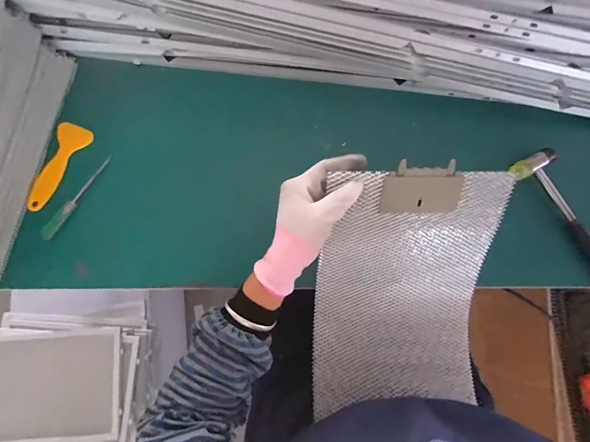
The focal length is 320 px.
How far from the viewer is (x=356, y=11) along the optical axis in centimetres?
40.4

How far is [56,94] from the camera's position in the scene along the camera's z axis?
0.459 m

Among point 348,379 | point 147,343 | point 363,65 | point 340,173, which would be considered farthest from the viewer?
point 147,343

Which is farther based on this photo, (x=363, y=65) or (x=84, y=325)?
(x=84, y=325)

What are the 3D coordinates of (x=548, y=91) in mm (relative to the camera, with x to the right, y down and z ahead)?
(346, -177, 435)

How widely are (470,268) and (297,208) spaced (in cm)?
23.8

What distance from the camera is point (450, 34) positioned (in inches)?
16.11

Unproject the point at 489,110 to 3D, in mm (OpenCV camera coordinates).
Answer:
(284, -162, 467)

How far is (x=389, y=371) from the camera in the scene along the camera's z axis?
0.405m

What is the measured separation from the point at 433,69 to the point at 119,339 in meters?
0.748

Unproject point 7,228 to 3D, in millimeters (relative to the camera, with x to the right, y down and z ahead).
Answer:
(-370, 10, 410)

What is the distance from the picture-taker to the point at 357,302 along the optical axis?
1.328 feet

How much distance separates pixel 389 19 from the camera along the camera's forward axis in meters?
0.404

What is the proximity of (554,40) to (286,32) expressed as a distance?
34.2cm

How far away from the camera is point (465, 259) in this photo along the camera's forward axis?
38.5 centimetres

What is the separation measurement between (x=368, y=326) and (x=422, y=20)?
0.396 meters

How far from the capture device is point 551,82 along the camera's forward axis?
1.404ft

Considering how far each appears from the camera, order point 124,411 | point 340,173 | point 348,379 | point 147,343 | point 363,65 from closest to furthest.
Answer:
point 340,173 < point 348,379 < point 363,65 < point 124,411 < point 147,343

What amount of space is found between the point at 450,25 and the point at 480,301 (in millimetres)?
611

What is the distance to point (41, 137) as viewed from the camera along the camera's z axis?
1.462 ft

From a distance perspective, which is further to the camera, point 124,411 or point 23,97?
point 124,411

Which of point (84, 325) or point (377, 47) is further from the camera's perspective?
point (84, 325)

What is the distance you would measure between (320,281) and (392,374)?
0.501 ft
